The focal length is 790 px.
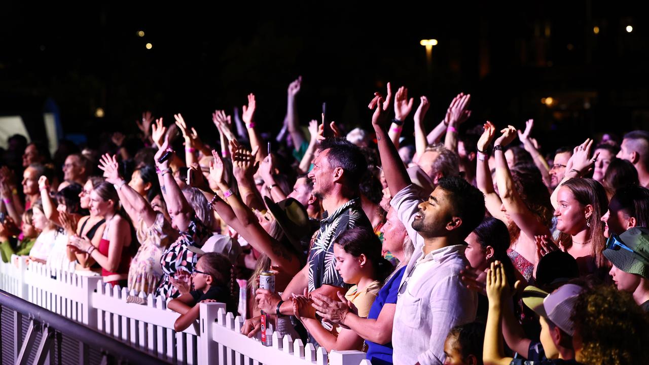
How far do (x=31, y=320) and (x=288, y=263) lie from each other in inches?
63.0

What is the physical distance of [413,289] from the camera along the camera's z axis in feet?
11.1

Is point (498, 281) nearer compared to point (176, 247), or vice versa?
point (498, 281)

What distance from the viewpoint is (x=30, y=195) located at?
31.6 ft

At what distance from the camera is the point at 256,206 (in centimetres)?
585

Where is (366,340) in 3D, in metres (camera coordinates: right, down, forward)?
(0.21, 0.77, 3.84)

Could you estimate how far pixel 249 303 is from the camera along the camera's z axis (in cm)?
511

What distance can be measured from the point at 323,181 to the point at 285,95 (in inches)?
1027

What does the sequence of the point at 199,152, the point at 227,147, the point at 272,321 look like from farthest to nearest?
the point at 199,152 > the point at 227,147 > the point at 272,321

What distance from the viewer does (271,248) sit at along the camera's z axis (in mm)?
5008

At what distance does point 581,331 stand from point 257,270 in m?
2.75

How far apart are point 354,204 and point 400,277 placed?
0.89 meters

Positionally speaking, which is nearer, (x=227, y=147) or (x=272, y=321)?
(x=272, y=321)

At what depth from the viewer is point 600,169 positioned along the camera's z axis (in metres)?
7.17

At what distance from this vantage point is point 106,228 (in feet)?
23.0

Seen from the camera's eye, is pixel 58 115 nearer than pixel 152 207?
No

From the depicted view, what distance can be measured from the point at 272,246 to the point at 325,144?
0.74m

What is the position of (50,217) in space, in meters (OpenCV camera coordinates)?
(-2.73, 0.35, 7.86)

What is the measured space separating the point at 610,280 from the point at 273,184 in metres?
3.08

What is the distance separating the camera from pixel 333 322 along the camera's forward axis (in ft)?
12.6

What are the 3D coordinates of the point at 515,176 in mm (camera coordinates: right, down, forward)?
(1356, -41, 5578)

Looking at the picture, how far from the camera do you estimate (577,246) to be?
188 inches

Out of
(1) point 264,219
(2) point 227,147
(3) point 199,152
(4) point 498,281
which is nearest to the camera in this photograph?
(4) point 498,281
